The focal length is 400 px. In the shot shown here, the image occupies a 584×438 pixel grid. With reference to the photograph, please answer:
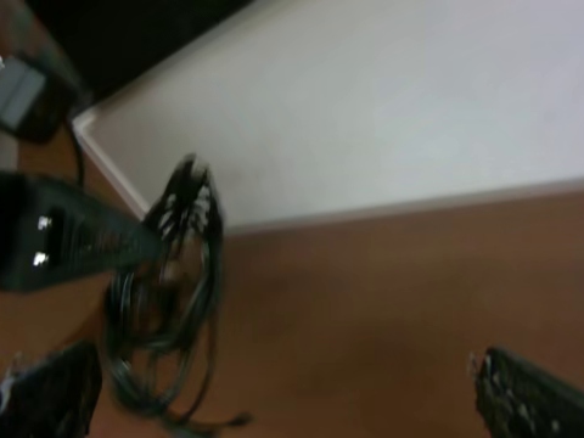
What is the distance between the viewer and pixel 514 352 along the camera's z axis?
38.3 cm

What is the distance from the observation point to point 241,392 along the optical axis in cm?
51.3

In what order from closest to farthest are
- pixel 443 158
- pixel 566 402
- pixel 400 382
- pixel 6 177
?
pixel 566 402 → pixel 6 177 → pixel 400 382 → pixel 443 158

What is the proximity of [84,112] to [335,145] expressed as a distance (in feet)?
2.237

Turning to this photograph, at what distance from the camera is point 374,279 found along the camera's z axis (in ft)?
1.867

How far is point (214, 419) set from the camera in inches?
19.63

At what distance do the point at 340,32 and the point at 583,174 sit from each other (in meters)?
0.385

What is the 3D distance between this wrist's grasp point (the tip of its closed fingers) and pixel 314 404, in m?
0.393

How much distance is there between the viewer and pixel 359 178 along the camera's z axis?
0.701 meters

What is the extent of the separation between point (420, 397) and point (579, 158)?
381 mm

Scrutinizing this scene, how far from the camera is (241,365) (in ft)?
1.814

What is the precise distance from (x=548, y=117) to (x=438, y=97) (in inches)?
5.45

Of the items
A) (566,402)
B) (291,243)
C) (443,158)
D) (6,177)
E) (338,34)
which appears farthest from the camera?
(291,243)

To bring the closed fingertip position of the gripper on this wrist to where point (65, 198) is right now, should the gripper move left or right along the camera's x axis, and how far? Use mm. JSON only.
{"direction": "left", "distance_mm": 125}

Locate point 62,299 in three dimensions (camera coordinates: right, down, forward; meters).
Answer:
(-0.541, 0.191, 0.928)

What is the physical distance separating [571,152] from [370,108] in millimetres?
277

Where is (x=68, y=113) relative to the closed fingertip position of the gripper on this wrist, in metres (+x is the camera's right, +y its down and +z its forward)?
(-0.149, -0.105, 0.168)

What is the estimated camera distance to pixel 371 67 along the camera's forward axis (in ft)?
1.861

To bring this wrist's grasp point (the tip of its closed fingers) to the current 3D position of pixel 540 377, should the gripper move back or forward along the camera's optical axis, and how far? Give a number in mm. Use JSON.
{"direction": "back", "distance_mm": 21}

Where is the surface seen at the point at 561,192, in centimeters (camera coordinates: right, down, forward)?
(36.3, -3.5, 52.6)

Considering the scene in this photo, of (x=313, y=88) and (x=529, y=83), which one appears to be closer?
(x=529, y=83)

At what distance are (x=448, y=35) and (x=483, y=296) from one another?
325 mm

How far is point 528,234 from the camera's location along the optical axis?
1.623 ft

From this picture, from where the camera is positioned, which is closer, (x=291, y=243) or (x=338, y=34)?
(x=338, y=34)

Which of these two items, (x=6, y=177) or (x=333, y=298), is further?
(x=333, y=298)

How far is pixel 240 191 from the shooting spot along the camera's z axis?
87.1 cm

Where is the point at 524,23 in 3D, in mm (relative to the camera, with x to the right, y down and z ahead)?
(270, -226, 452)
